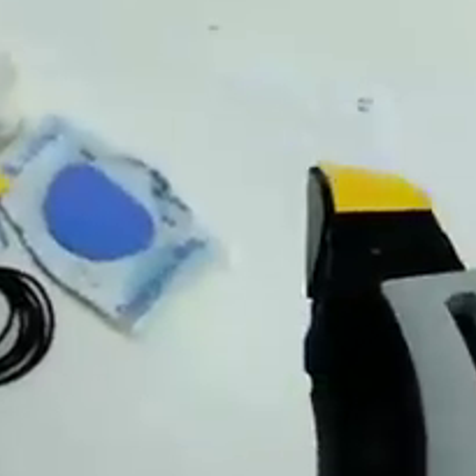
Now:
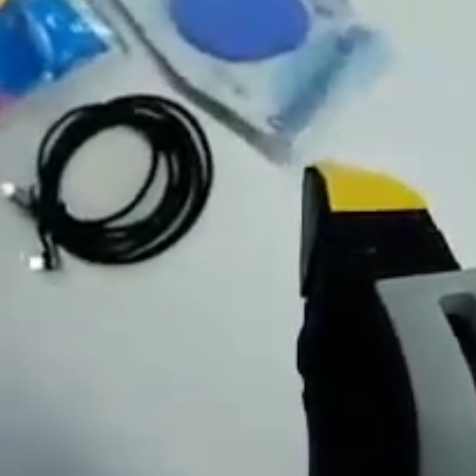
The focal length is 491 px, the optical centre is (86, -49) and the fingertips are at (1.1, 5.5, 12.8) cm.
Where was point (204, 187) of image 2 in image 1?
[46, 340]
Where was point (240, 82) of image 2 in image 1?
[95, 277]
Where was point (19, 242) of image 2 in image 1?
out of view
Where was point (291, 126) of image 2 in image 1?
[132, 313]
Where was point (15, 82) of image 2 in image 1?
out of view
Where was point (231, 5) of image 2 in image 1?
[91, 213]
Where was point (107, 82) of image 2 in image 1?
out of view
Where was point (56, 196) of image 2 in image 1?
out of view
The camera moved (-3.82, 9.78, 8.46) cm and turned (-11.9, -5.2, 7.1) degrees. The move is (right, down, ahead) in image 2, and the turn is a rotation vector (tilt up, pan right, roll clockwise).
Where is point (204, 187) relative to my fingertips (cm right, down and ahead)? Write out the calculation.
Match in image 1: (46, 340)
Lens distortion: too large to triangulate
Estimated depth ≈ 25.5 cm
Right of the camera ≈ 6.9 cm
Down from the camera ≈ 13.7 cm
From the fingertips = (right, down, depth) - fingertips = (6.9, 13.7, 25.5) - (1.1, 5.5, 12.8) = (5.8, 8.2, 12.7) cm
If I closed now, would that point be between the fingertips? no
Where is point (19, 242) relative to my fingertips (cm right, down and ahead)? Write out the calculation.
Match in image 1: out of view, so can't triangulate
Estimated depth ≈ 26.6 cm
Right of the camera ≈ -4.2 cm
Down from the camera ≈ 18.2 cm
From the fingertips = (right, down, depth) - fingertips = (-4.2, 18.2, 26.6) - (1.1, 5.5, 12.8) = (-5.3, 12.7, 13.8) cm
If I closed now, would that point be between the fingertips? no
